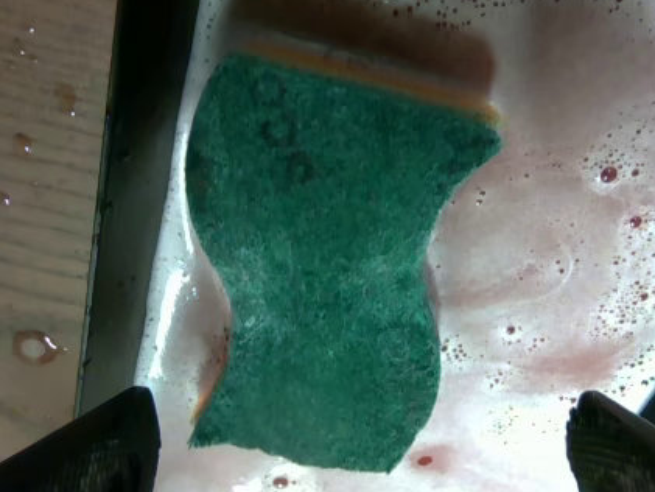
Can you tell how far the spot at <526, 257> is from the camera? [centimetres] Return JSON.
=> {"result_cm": 15.4}
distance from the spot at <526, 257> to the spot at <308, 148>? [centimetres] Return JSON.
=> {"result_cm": 7.9}
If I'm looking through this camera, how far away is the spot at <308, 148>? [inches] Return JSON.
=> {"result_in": 4.8}
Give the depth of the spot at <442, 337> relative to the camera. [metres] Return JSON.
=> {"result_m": 0.168}
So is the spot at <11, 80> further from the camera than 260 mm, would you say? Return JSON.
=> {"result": false}
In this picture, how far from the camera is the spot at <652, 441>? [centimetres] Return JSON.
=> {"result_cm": 7.0}
